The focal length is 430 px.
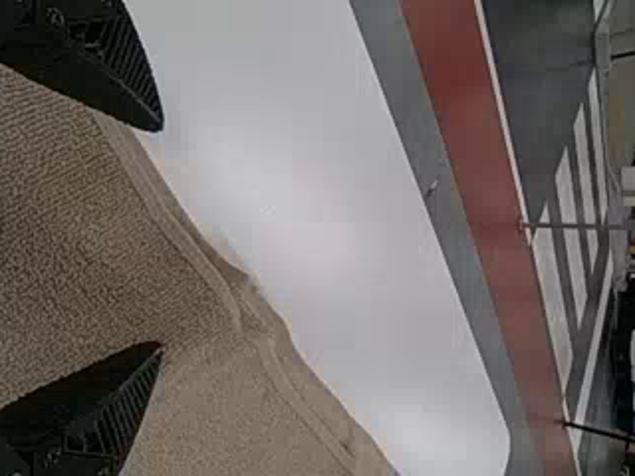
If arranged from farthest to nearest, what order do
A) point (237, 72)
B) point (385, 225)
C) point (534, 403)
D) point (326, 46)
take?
point (534, 403), point (385, 225), point (326, 46), point (237, 72)

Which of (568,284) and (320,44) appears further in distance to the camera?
(568,284)

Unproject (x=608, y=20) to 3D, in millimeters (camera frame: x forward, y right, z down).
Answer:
(5425, 3799, -2843)

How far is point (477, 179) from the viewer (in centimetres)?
255.5

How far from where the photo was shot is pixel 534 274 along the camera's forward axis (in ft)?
11.619

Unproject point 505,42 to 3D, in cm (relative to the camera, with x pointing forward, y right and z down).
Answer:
(286.4, 127.8, -133.4)

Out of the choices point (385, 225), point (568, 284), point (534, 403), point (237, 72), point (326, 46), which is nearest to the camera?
point (237, 72)

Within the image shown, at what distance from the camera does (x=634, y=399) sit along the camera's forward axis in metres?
6.495

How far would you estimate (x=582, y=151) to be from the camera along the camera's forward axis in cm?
479.4

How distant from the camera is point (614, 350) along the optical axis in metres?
6.740

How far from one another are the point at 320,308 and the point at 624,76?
28.686ft

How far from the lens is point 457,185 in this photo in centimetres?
234.7

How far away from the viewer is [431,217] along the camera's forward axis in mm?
2126

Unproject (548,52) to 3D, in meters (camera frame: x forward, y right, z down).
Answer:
(3.705, 2.048, -1.646)

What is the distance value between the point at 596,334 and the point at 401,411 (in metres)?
6.602

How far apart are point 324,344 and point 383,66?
65.73 inches

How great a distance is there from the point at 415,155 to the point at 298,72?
1.776 metres

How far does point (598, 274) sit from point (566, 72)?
9.732 ft

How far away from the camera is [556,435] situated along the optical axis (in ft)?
14.349

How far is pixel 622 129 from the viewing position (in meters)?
6.861

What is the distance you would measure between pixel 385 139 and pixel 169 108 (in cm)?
19.7

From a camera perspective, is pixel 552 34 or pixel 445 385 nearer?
pixel 445 385

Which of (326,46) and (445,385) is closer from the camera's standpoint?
(326,46)
